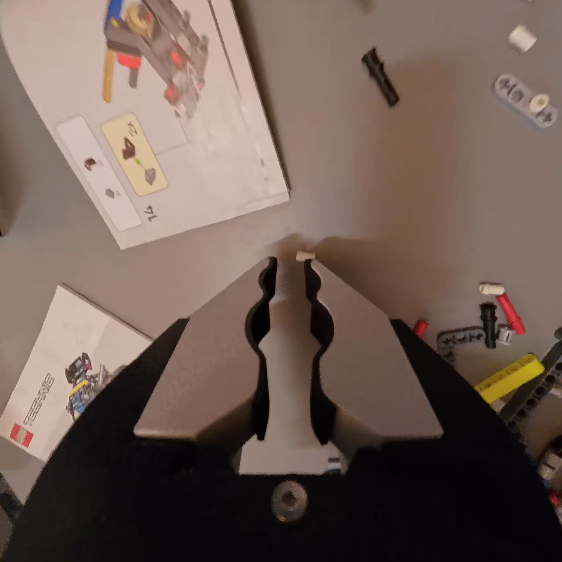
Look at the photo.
<question>Please report the distance between the lens and the spot at (343, 435). Answer in inches.</question>
<answer>2.7 inches.</answer>
<question>Judging by depth only, is the spot at (414, 536) nearer to the viewer than the spot at (374, 334)? (yes/no)</question>
<answer>Yes.</answer>
<question>Give the depth of the spot at (220, 556) relative to the camera. Answer in inches.</question>
<answer>1.7 inches.</answer>
<question>I'm trying to figure out if the spot at (435, 60) or the spot at (182, 361) is closer to the camera. Which?</question>
<answer>The spot at (182, 361).</answer>
<question>Where along the depth axis is the spot at (45, 424), counting from the camera? Answer in inches.</question>
<answer>8.3 inches.</answer>
